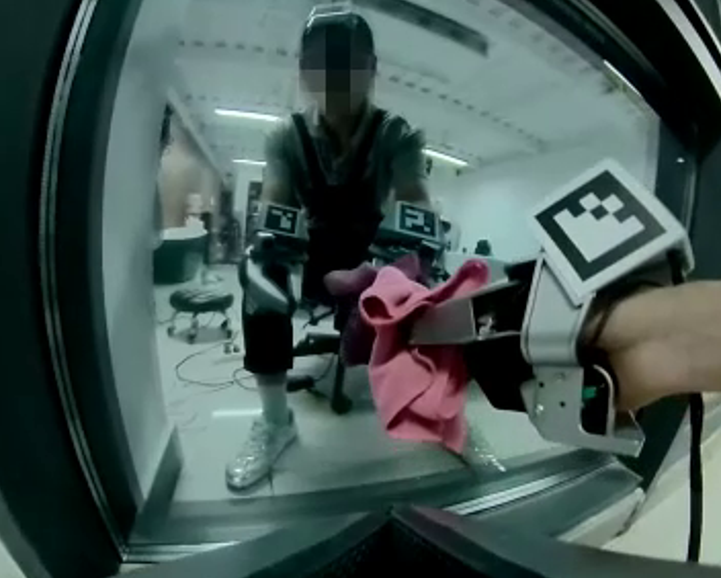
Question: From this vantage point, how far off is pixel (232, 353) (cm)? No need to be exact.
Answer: Approx. 126 centimeters

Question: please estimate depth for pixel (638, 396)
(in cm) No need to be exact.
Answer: Approx. 12 centimeters

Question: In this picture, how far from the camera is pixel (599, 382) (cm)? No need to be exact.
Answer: Approx. 14 centimeters

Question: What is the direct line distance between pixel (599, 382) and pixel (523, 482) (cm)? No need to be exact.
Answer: Approx. 43 centimeters

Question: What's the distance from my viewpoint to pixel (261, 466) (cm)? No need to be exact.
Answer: Approx. 59 centimeters

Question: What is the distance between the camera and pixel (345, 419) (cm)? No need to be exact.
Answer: Approx. 89 centimeters

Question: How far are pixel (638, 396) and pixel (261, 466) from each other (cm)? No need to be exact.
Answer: Approx. 69 centimeters

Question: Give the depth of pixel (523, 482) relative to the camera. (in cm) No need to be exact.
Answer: Approx. 42 centimeters

